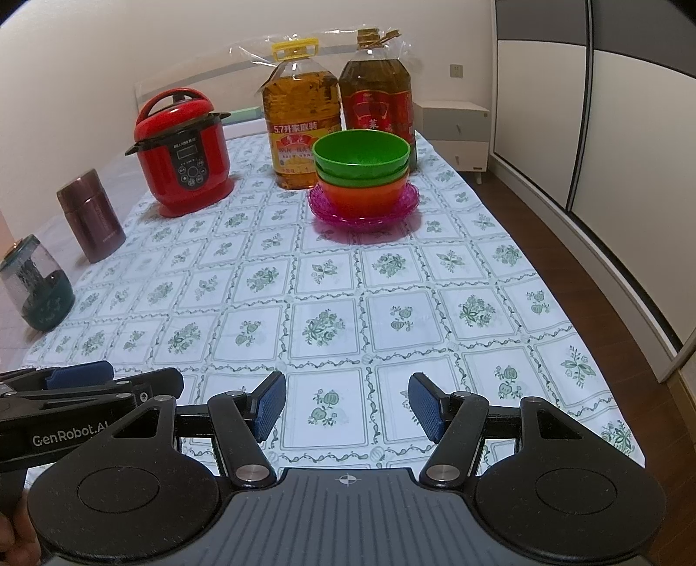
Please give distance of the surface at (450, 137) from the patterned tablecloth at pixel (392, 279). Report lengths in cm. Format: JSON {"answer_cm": 157.6}
